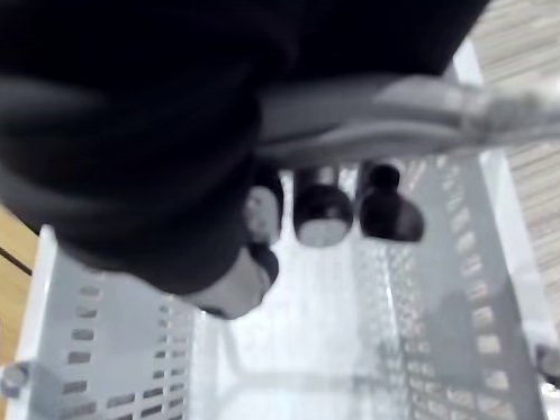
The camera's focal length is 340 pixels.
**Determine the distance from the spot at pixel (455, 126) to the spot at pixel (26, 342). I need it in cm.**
20

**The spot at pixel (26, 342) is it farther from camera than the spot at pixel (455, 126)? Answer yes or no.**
Yes

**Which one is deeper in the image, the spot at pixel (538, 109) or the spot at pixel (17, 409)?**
spot at pixel (17, 409)

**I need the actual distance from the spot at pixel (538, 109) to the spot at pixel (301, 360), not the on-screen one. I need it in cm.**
30

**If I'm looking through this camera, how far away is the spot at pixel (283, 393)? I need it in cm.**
31

